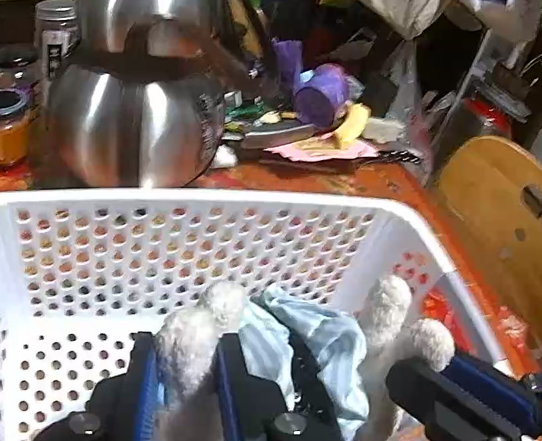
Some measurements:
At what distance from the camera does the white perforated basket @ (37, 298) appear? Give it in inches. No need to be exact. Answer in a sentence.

The range from the camera to the white perforated basket @ (37, 298) is 10 in.

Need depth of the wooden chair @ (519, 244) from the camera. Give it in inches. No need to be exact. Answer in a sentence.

By my estimate, the wooden chair @ (519, 244) is 27 in from the camera.

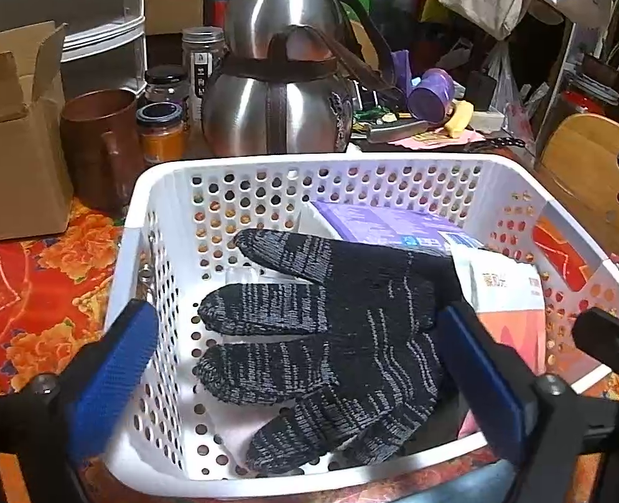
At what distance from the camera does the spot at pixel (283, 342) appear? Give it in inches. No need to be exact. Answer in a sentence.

The range from the camera to the spot at pixel (283, 342) is 7 in.

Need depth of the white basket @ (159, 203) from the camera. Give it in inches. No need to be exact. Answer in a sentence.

By my estimate, the white basket @ (159, 203) is 9 in from the camera.

